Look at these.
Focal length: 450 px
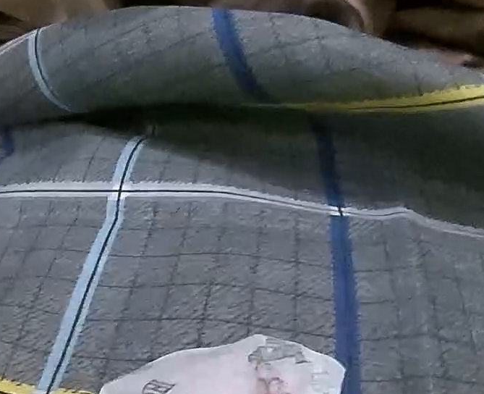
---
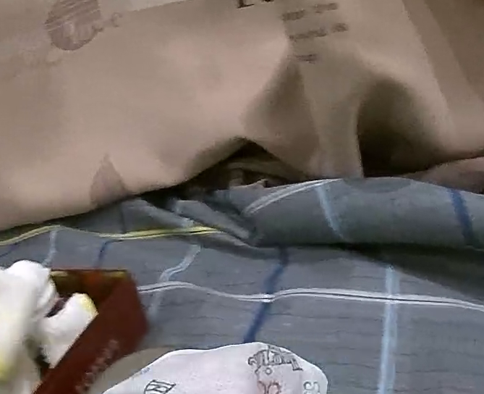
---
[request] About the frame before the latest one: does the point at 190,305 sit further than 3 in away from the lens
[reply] Yep.
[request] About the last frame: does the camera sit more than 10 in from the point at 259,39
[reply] Yep.
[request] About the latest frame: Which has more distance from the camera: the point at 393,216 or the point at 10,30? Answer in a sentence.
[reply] Out of the point at 10,30 and the point at 393,216, the one further from the camera is the point at 10,30.
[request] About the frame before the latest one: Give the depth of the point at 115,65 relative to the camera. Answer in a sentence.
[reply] Seen from the camera, the point at 115,65 lies at a depth of 8.2 in.
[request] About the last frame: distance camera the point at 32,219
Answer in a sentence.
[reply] From the lens, the point at 32,219 is about 22.6 in away.
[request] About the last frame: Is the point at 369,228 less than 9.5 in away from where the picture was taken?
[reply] Nope.
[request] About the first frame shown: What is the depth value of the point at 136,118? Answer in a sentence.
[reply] The depth of the point at 136,118 is 9.5 in.
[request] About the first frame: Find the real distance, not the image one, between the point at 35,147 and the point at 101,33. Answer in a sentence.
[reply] In the real scene, the point at 35,147 and the point at 101,33 are separated by 3.4 in, point to point.
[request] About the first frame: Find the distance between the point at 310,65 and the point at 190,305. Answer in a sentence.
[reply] The estimated distance from the point at 190,305 to the point at 310,65 is 4.3 in.
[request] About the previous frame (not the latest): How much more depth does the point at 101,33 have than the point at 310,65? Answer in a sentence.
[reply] Taking the point at 310,65 as the reference, the point at 101,33 is farther away by 1.2 in.
